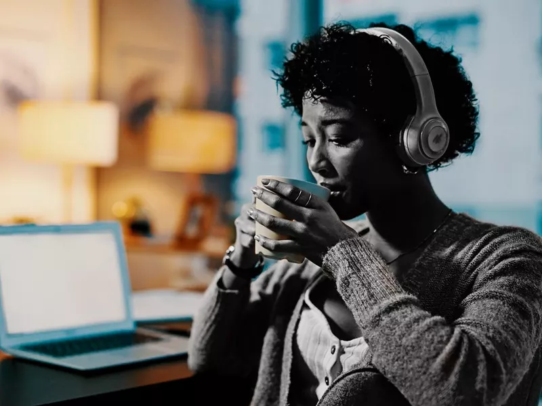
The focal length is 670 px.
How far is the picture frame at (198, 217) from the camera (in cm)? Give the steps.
Opposite edges: (205, 192), (188, 249)
Actual size ≈ 25.9 cm
Size in the image = √((205 - 188)² + (249 - 192)²) = 59 px
Distance from the camera = focal length × actual size / size in the image = 670 × 25.9 / 59 = 294.1 cm
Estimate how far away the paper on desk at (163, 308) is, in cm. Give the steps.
Opposite edges: (132, 307), (200, 303)
Actual size ≈ 16.8 cm
Size in the image = √((200 - 132)² + (307 - 303)²) = 68 px
Distance from the camera = focal length × actual size / size in the image = 670 × 16.8 / 68 = 165.5 cm
